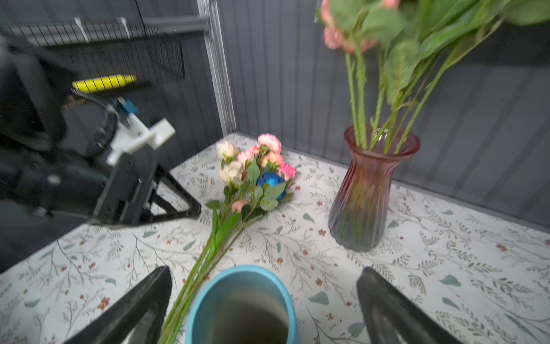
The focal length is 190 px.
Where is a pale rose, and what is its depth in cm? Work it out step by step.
Location: (268, 140)
Opposite edges: (259, 136), (281, 147)
Size in pixels = √((281 - 259)² + (147 - 136)²) = 25 px
Actual size ≈ 7.4 cm
Distance = focal length × actual size / size in pixels = 190 × 7.4 / 25 = 56.2 cm
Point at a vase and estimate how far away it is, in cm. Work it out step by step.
Location: (358, 214)
Opposite edges: (361, 251), (383, 134)
Size in pixels = √((383 - 361)² + (251 - 134)²) = 119 px
Actual size ≈ 20.5 cm
Distance = focal length × actual size / size in pixels = 190 × 20.5 / 119 = 32.7 cm
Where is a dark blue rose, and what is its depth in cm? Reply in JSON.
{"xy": [273, 179], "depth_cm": 47.5}
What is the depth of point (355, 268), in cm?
36.0
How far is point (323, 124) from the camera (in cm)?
59.8
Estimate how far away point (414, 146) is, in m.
0.264
